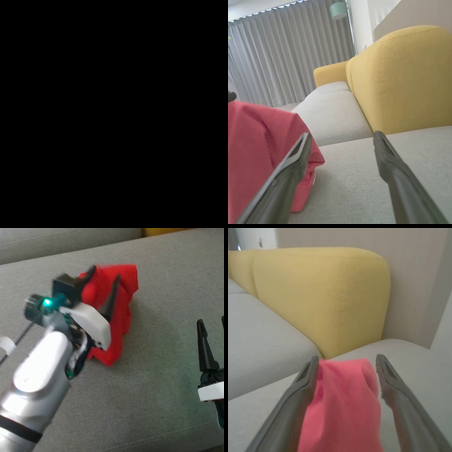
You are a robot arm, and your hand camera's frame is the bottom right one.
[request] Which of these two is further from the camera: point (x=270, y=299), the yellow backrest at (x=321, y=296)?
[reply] I'd go with point (x=270, y=299).
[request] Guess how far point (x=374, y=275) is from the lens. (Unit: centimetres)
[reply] I'd say 55.7 cm.
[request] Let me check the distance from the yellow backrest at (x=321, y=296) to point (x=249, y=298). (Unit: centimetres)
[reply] 86.7 cm
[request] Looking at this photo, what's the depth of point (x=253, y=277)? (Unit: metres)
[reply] Roughly 1.320 m.
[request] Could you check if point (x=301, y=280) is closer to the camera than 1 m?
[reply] yes
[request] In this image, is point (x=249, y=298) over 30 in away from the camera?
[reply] yes
